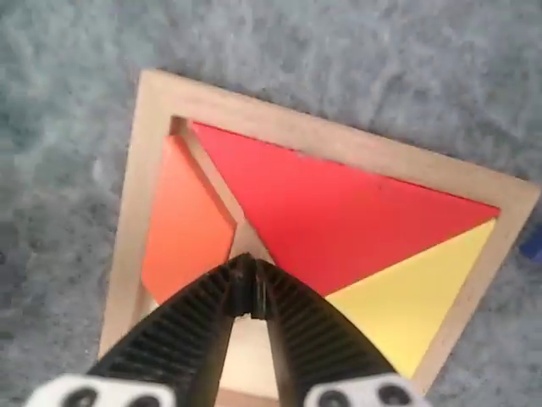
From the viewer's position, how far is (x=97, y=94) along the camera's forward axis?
11.1 centimetres

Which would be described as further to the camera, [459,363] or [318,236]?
[459,363]

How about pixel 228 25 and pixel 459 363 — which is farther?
pixel 459 363

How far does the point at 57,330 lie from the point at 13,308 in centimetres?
1.7

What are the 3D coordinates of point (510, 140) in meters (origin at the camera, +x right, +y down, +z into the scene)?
(0.070, -0.019, 0.116)

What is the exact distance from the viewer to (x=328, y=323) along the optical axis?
0.313 feet

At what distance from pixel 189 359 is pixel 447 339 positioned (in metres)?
0.10

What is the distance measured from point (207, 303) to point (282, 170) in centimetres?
4.2

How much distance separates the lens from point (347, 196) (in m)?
0.11

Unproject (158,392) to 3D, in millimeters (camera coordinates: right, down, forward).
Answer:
(-23, 35, 72)

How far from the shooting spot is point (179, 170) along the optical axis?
0.11 meters

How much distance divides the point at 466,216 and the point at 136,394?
9.9 centimetres

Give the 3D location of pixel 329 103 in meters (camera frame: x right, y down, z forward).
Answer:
(0.015, -0.030, 0.112)

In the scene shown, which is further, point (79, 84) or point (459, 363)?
point (459, 363)

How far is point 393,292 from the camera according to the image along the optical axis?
0.13 meters

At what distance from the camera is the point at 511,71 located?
10.9cm

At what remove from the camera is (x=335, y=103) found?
0.11 meters

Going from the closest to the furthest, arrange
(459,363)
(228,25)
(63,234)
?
(228,25) < (63,234) < (459,363)

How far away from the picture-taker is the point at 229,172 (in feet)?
0.36

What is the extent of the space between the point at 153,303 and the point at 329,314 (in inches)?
2.74

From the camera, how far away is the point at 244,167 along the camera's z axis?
4.29 inches

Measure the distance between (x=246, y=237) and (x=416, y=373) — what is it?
0.08 m

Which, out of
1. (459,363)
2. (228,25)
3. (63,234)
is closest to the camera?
(228,25)
